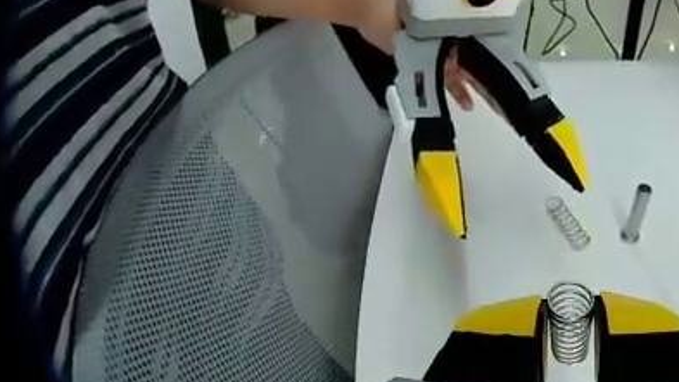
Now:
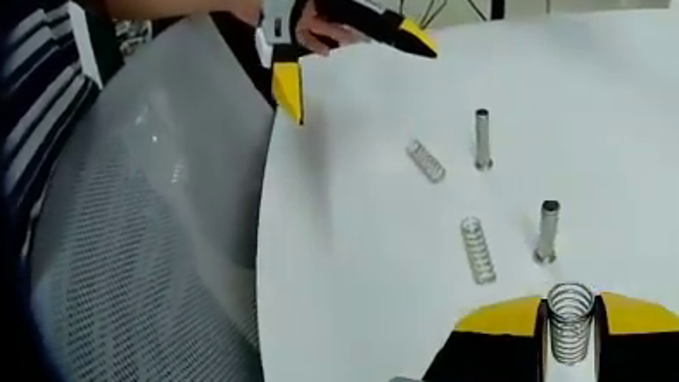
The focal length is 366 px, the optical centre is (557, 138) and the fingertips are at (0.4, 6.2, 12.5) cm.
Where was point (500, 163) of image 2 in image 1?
[645, 238]
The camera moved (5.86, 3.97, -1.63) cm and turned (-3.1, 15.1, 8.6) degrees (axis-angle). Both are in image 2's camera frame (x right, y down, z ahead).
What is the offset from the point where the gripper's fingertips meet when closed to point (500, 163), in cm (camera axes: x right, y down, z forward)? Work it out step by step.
Match in image 1: (645, 238)
Lens distortion: too large to triangulate
Depth ~ 33.9 cm
Right of the camera = (x - centre x) * depth / focal length = (500 - 557) * 33.9 / 366 = -5.3 cm
Down from the camera = (y - centre y) * depth / focal length = (163 - 138) * 33.9 / 366 = 2.3 cm
Offset = (right, down, depth) - fingertips = (-5.3, 2.3, 33.9) - (0.4, 6.2, 12.5) = (-5.7, -3.9, 21.4) cm
Between the fingers? no
